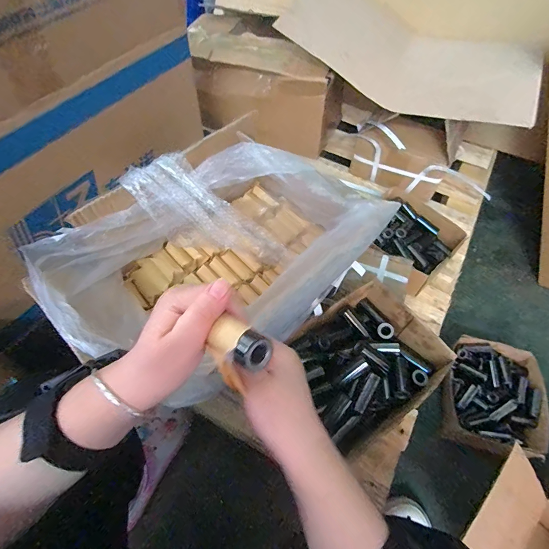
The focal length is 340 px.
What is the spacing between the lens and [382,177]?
32.19 inches

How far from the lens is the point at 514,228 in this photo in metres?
0.856

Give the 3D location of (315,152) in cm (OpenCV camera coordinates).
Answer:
(10.3, -30.6, 84.6)

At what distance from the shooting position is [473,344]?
698 mm

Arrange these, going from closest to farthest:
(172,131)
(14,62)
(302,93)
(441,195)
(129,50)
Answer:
1. (14,62)
2. (129,50)
3. (172,131)
4. (302,93)
5. (441,195)

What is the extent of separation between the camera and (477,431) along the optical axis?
0.631 meters

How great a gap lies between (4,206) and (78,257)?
151mm

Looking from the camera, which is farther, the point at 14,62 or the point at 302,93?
the point at 302,93

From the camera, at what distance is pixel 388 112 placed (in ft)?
2.424

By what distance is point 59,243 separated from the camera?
401 millimetres

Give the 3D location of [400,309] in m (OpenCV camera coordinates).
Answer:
(0.181, 0.049, 0.483)

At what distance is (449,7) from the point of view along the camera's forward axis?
0.901 m

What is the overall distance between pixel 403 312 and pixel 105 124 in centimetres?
54.1

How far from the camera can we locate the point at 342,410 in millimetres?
407

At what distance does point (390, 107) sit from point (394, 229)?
27.7 centimetres

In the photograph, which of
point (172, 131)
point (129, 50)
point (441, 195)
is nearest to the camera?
point (129, 50)

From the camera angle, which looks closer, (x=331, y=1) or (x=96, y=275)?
(x=96, y=275)

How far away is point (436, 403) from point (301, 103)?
70.1cm

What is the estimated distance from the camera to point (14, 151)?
439 millimetres

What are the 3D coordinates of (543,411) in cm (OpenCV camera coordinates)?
(50.8, 25.8, 63.7)

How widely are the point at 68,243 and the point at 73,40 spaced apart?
0.875ft

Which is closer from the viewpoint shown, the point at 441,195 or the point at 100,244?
the point at 100,244

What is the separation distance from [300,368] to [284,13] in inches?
35.95
